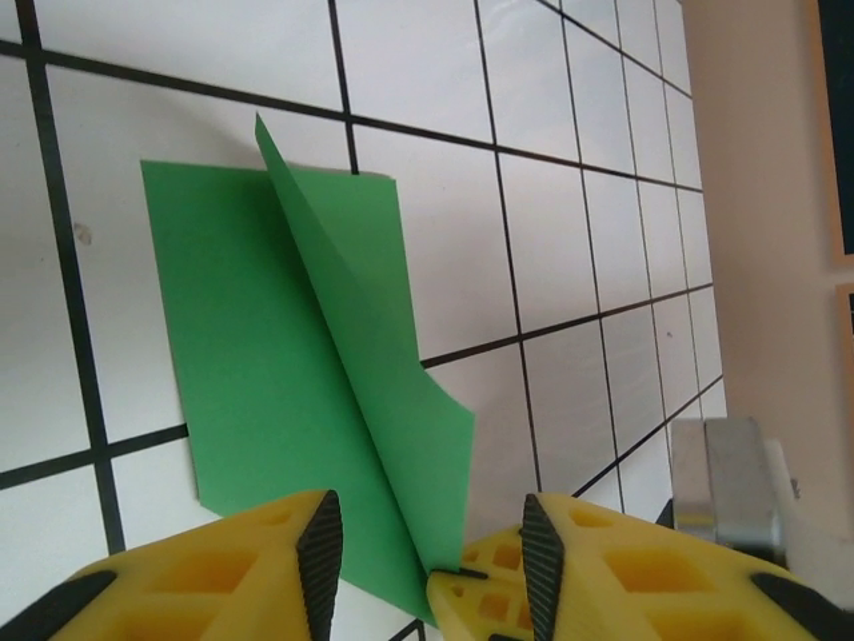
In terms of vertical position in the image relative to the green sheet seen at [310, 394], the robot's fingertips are further down.
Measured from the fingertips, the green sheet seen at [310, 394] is 96 millimetres away.
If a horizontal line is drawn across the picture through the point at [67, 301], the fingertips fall below it.
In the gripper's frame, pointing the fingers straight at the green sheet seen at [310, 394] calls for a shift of 41 millimetres left and 30 millimetres down.
